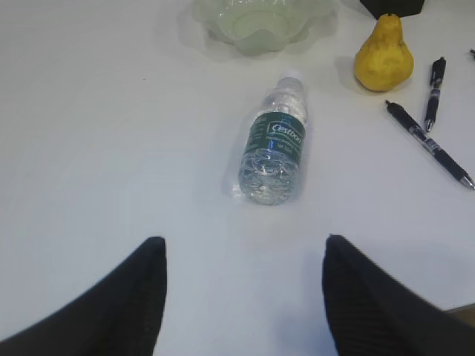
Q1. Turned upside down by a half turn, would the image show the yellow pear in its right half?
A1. No

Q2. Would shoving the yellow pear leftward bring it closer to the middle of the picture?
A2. Yes

